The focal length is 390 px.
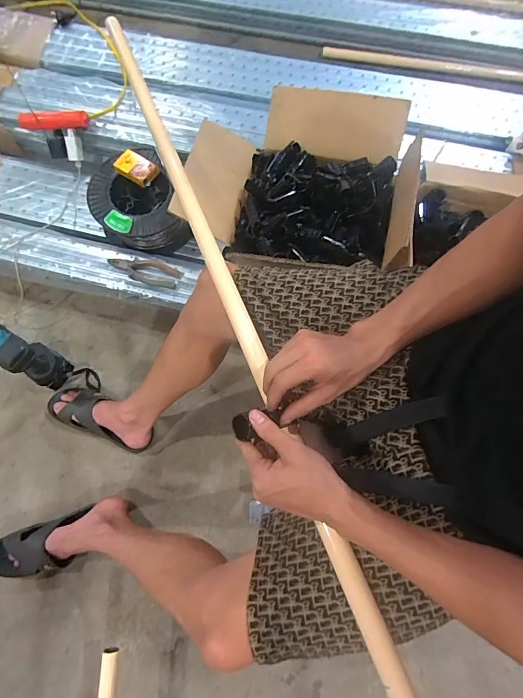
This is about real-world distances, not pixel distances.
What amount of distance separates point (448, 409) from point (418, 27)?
51.83 inches

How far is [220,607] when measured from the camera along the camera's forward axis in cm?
47.3

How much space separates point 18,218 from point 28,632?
0.935 m

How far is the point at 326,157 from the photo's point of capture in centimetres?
86.6

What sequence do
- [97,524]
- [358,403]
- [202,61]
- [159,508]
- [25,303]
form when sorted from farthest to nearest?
[202,61] → [25,303] → [159,508] → [97,524] → [358,403]

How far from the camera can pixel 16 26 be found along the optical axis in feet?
3.673

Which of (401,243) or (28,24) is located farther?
(28,24)

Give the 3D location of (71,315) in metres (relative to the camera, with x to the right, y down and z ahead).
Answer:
(-0.485, -0.085, 0.970)

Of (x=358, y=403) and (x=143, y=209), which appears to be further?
(x=143, y=209)

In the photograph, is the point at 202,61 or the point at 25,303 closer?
the point at 25,303

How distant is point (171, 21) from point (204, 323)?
1.212 meters

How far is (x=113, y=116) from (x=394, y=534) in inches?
42.81

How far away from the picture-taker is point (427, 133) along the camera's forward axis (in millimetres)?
1057

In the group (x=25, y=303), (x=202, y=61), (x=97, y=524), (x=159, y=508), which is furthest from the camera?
(x=202, y=61)

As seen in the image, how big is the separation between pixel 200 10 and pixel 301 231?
3.199ft

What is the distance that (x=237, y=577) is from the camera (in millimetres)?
499

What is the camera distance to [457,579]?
0.338 metres

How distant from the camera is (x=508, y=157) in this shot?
1.026 metres

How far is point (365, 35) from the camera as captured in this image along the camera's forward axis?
3.915 ft

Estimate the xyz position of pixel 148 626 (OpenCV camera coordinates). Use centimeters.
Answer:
(-23.1, 56.4, 78.7)

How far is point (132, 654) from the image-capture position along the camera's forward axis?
0.772 meters

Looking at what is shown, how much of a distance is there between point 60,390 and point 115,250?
1.144ft

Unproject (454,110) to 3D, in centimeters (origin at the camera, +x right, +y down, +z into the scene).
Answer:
(54.1, -67.1, 109.6)
